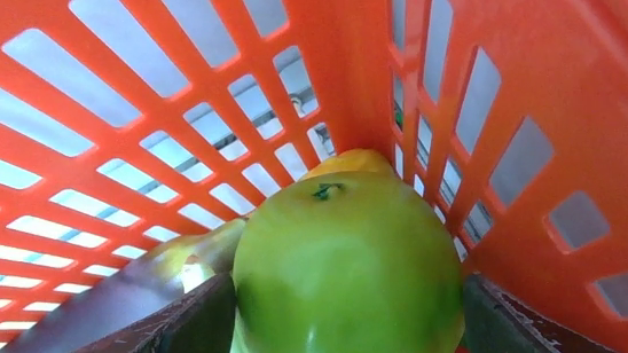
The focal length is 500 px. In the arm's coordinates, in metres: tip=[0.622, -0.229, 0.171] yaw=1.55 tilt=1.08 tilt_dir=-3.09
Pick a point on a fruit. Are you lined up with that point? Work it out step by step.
Fruit: pixel (346, 263)
Going straight down, the gripper lands at: (349, 282)
Gap right in the image: about 0.003 m
Gap up in the image: about 0.004 m
Image right, in the arm's axes = (cos(yaw), sin(yaw)) = (cos(1.55), sin(1.55)) = (0.021, 1.000)
Image up, in the arm's axes = (-sin(yaw), cos(yaw)) = (-1.000, 0.021)
Move = gap right * image right + gap up * image up = 0.003 * (0.021, 1.000) + 0.004 * (-1.000, 0.021) = (-0.004, 0.003) m
Goal = tip + move = (0.622, -0.229) + (-0.004, 0.003) = (0.618, -0.226) m
Distance to move = sqrt((-0.004)^2 + 0.003^2) = 0.005 m
Lined up (within 0.02 m)? 0.005 < 0.02, so yes
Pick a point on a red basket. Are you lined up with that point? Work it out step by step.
Red basket: pixel (613, 85)
Going straight down, the gripper lands at: (349, 282)
Gap right in the image: about 0.047 m
Gap up in the image: about 0.019 m
Image right, in the arm's axes = (cos(yaw), sin(yaw)) = (cos(1.55), sin(1.55)) = (0.021, 1.000)
Image up, in the arm's axes = (-sin(yaw), cos(yaw)) = (-1.000, 0.021)
Move = gap right * image right + gap up * image up = 0.047 * (0.021, 1.000) + 0.019 * (-1.000, 0.021) = (-0.018, 0.047) m
Goal = tip + move = (0.622, -0.229) + (-0.018, 0.047) = (0.604, -0.182) m
Distance to move = sqrt((-0.018)^2 + 0.047^2) = 0.050 m
Lined up (within 0.02 m)? 0.050 >= 0.02, so no
